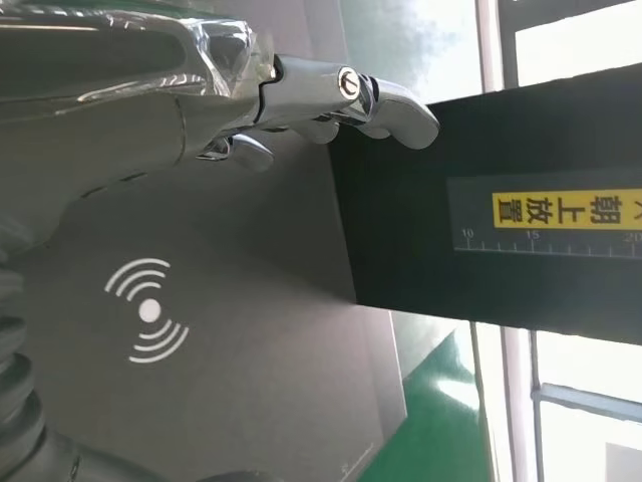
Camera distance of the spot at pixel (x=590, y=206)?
0.219 meters
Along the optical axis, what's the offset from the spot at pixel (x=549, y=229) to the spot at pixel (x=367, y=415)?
0.143 meters
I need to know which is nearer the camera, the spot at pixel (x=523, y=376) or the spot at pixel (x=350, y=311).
the spot at pixel (x=350, y=311)
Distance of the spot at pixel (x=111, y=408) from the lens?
0.202 meters
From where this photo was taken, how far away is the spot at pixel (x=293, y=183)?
0.295 meters
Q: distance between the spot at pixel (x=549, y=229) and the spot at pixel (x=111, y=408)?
0.241 meters
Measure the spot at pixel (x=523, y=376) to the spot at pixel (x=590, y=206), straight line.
2.264 meters
